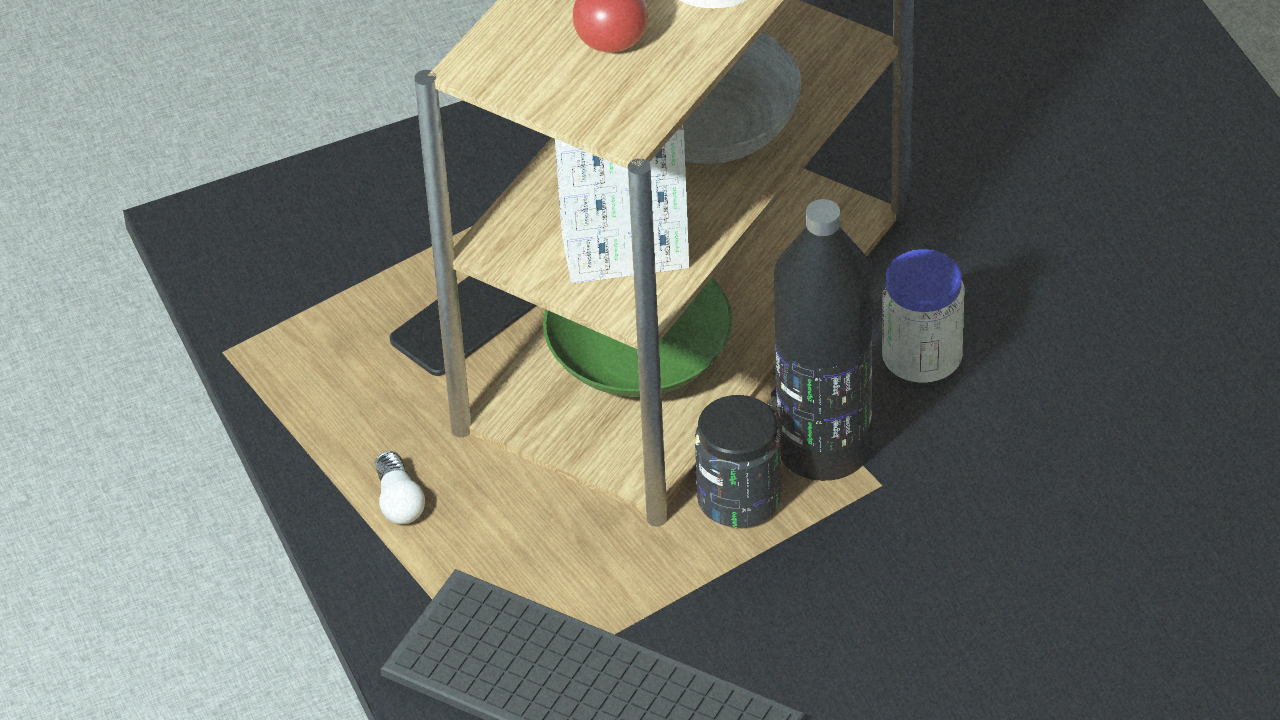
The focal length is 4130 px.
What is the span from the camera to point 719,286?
3918 mm

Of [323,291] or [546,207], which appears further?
[323,291]

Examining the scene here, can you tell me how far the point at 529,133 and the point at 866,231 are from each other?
1.208 ft

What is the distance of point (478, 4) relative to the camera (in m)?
5.369

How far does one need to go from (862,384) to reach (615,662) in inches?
13.52

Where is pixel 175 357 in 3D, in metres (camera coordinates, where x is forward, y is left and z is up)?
(4.966, 0.558, 0.003)

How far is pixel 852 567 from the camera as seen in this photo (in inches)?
147.84

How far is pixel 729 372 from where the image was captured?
12.827 feet

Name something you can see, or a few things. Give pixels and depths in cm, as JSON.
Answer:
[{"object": "keyboard", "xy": [553, 666], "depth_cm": 366.8}, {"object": "jar", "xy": [738, 461], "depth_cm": 372.1}]

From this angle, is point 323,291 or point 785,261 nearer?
point 785,261

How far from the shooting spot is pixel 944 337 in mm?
3858

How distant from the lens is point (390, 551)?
378.8cm

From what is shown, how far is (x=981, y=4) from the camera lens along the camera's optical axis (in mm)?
4256

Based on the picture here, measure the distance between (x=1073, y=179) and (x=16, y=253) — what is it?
5.148 feet

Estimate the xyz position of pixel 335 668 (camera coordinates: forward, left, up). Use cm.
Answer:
(463.5, 34.2, -34.6)

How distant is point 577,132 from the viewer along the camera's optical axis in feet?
11.469

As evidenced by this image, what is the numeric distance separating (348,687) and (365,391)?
77.4cm
